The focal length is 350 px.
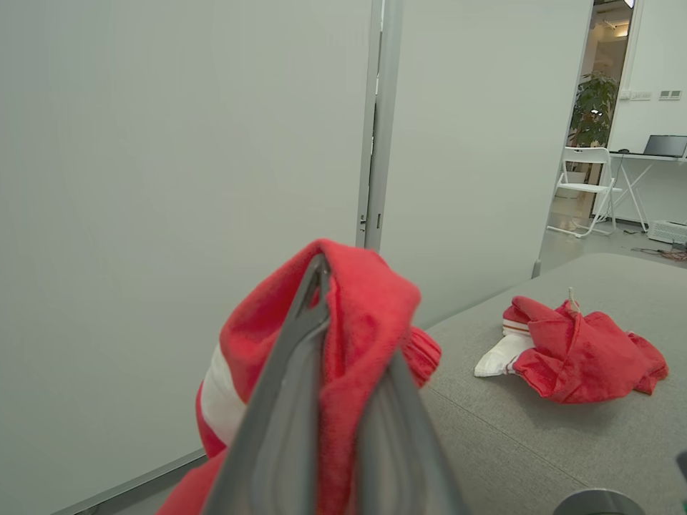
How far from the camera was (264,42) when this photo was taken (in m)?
0.524

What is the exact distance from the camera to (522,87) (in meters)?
1.040

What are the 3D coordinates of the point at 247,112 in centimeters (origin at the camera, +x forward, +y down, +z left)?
(54.1, -23.0, 15.2)

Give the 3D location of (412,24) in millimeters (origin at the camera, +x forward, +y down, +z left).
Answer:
(706, -480, -143)

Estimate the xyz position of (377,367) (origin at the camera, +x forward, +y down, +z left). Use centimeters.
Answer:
(6.9, 2.1, -0.7)

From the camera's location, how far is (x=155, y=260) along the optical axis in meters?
0.515

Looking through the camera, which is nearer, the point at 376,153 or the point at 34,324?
the point at 34,324

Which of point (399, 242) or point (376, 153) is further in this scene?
point (399, 242)

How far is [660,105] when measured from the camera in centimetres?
332.3

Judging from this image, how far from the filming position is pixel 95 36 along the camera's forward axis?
1.266ft

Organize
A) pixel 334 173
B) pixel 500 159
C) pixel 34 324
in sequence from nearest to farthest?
pixel 34 324
pixel 334 173
pixel 500 159

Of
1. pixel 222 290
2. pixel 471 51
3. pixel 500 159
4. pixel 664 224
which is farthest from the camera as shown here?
pixel 664 224

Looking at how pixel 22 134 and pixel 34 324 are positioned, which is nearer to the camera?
pixel 22 134

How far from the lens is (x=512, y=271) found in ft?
4.465

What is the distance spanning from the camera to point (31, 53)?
352 millimetres

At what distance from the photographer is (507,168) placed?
1.116 meters

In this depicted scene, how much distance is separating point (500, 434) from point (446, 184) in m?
0.655

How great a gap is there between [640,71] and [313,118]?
4376 millimetres

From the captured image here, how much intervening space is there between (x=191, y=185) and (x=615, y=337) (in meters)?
0.606

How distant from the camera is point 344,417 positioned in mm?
66

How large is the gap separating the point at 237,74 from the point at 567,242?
11.315ft

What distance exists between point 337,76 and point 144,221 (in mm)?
419

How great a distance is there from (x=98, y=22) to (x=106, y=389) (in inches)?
20.11
